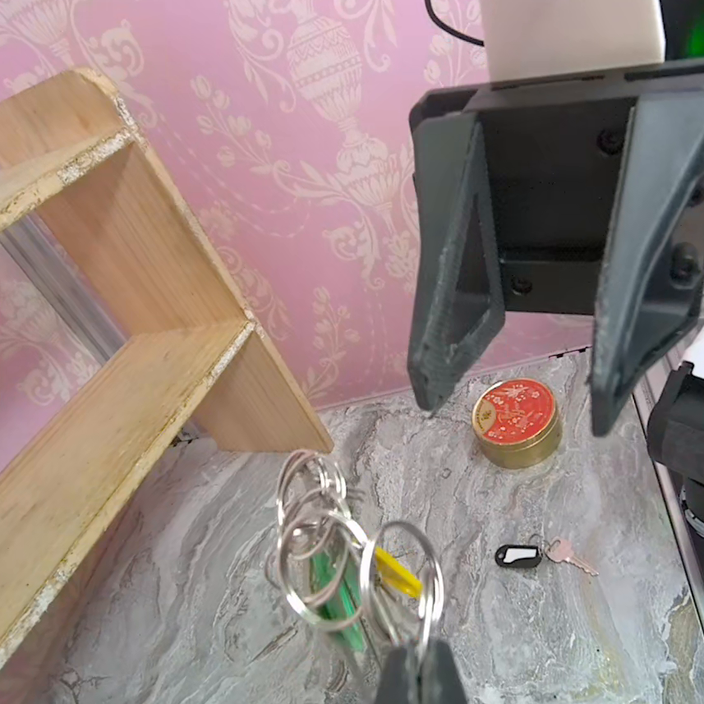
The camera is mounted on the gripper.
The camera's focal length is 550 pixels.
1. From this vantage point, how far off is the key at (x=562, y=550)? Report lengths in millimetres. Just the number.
527
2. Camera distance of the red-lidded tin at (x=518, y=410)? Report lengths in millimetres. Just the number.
630
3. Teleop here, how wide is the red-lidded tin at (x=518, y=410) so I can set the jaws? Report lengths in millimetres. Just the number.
94
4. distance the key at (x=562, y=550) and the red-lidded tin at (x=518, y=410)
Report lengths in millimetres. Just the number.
157
